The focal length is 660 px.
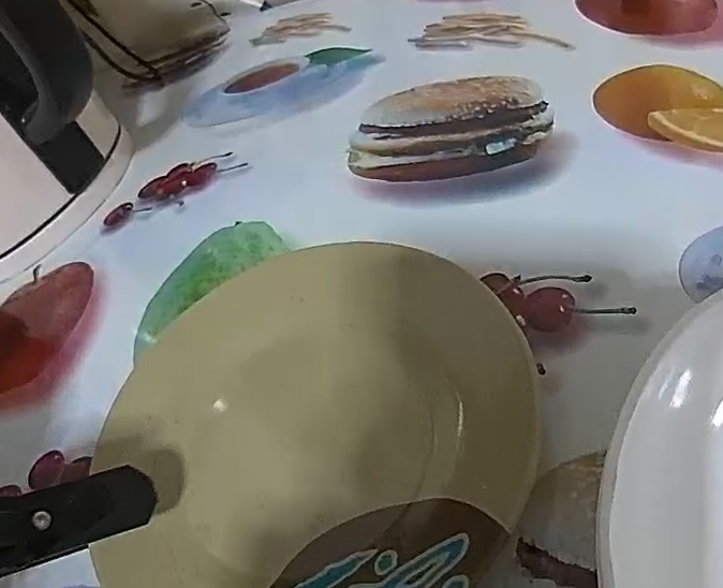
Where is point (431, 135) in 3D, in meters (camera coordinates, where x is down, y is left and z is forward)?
(-0.074, -0.032, 0.297)

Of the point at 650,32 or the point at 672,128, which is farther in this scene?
the point at 650,32

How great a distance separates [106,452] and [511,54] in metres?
0.273

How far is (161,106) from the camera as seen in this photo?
430 millimetres

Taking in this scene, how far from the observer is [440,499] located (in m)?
0.169

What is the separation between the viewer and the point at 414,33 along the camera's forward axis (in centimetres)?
37.6

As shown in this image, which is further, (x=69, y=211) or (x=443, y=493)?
(x=69, y=211)

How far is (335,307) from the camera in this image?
0.738 feet

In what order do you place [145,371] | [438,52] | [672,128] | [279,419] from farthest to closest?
[438,52], [672,128], [145,371], [279,419]

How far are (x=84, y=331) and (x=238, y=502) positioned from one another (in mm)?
141

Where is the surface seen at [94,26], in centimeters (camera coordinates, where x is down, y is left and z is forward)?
(-22.0, 19.6, 45.7)

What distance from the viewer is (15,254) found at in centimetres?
34.6

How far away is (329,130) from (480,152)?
85mm

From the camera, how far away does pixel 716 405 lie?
10.4 cm

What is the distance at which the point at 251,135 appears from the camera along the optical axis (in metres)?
0.352

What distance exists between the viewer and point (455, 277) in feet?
0.685

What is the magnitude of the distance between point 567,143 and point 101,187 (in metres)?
0.255

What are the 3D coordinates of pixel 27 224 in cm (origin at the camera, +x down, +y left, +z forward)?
(-4.8, 18.5, 34.0)

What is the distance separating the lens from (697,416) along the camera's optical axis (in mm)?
103

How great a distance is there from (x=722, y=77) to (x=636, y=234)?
0.402ft

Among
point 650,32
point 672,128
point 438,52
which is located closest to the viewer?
point 672,128

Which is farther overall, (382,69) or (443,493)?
(382,69)

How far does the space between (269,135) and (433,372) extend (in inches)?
7.73
